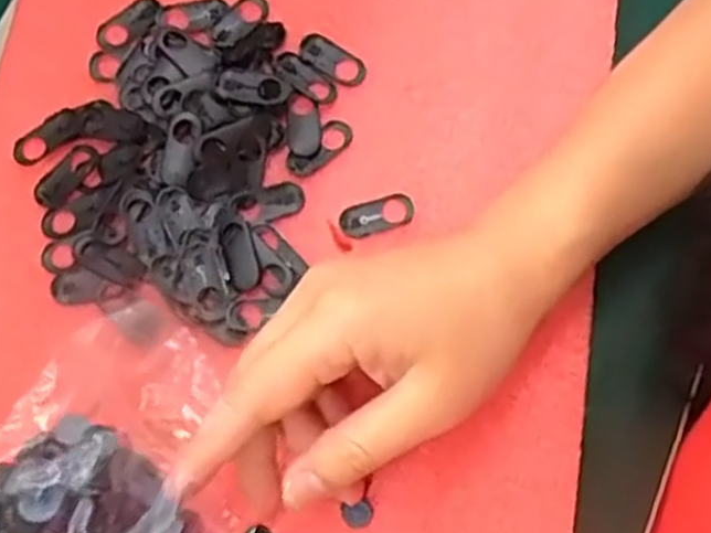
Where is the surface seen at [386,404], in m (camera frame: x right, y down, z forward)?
(0.010, 0.045, 0.275)

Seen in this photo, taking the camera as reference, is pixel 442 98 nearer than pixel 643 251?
No

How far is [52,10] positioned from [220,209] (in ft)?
0.409

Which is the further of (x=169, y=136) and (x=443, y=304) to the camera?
(x=169, y=136)

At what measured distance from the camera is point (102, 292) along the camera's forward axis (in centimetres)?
34.3

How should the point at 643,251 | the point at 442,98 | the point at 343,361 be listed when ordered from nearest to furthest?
the point at 343,361 < the point at 643,251 < the point at 442,98

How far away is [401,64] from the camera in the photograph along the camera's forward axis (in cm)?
37.4

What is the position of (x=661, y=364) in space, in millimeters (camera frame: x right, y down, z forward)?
(122, 39, 339)

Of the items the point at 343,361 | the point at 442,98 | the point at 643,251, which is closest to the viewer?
the point at 343,361

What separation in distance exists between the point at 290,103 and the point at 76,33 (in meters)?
0.101

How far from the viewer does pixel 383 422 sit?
0.274 m

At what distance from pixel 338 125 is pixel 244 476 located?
15.2 cm

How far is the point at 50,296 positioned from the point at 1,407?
0.047 meters

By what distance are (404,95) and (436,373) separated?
0.147 metres

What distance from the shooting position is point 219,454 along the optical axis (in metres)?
0.272

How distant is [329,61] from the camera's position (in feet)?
1.225

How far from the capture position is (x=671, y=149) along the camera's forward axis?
31.3cm

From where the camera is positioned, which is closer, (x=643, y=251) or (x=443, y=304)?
(x=443, y=304)

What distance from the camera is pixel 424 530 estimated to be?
32.0 cm

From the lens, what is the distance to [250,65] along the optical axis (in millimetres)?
369

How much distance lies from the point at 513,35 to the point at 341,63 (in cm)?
7.8

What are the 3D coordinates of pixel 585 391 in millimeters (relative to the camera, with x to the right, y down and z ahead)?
(91, 49, 335)

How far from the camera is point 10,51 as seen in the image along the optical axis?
37.8 centimetres
